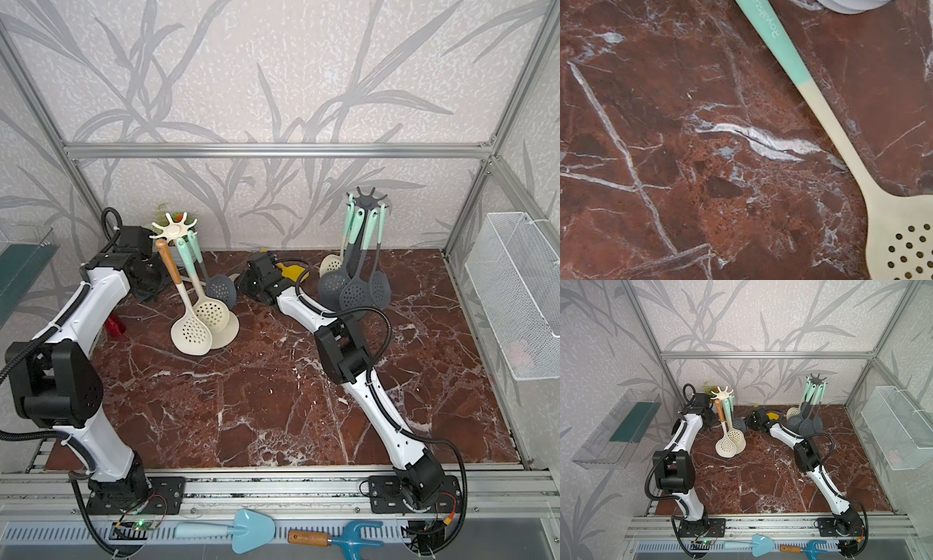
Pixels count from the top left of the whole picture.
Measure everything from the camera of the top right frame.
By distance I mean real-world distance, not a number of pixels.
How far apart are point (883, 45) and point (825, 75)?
61 mm

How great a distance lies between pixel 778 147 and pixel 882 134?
0.309 ft

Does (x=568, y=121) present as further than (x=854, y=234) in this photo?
No

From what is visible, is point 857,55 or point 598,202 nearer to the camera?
point 598,202

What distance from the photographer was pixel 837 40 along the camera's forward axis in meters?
0.300

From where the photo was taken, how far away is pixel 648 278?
0.237m

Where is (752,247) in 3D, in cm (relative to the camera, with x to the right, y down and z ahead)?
(0.5, 7.7, 25.7)

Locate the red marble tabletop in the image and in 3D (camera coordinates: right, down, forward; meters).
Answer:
[585, 263], at (-0.108, 0.078, 0.230)

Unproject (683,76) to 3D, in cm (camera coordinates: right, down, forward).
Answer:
(-4.5, -4.1, 26.6)

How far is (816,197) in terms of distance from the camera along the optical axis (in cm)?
27.5

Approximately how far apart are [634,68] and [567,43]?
4.5cm

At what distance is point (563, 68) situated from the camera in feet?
0.814

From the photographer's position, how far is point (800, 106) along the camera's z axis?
0.284m

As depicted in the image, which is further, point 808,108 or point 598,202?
point 808,108

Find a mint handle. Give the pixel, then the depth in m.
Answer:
(764, 18), 0.277 m

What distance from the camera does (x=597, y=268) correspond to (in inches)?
9.10

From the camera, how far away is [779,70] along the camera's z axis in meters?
0.284

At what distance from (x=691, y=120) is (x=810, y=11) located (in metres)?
0.129

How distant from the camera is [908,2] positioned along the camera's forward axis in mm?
324
